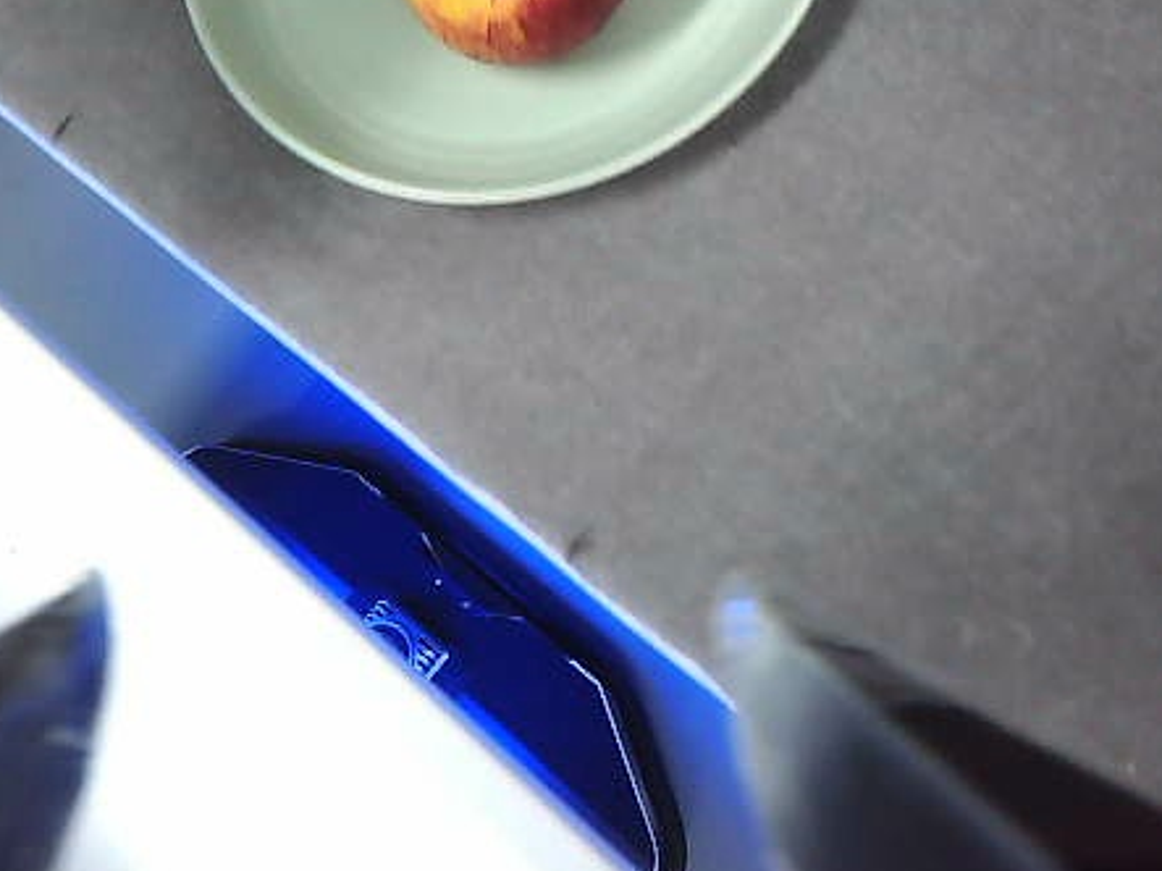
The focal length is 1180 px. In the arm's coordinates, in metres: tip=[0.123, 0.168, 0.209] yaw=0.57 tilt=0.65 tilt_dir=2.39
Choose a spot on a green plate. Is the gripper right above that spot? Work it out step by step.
Green plate: at (310, 32)
Where the gripper would land: (608, 677)
Offset right in the picture ≈ -0.075 m
Offset up in the picture ≈ 0.198 m
Picture right, in the arm's axes = (cos(yaw), sin(yaw)) = (cos(0.57), sin(0.57)) = (0.842, 0.540)
Picture up, in the arm's axes = (-sin(yaw), cos(yaw)) = (-0.540, 0.842)
Move = offset right × picture right + offset up × picture up = -0.075 × (0.842, 0.540) + 0.198 × (-0.540, 0.842) = (-0.170, 0.126) m
Goal = tip + move = (0.123, 0.168) + (-0.170, 0.126) = (-0.047, 0.294) m
Distance to move = √((-0.170)² + 0.126²) = 0.212 m
Lined up (within 0.02 m)? 0.212 ≥ 0.02, so no
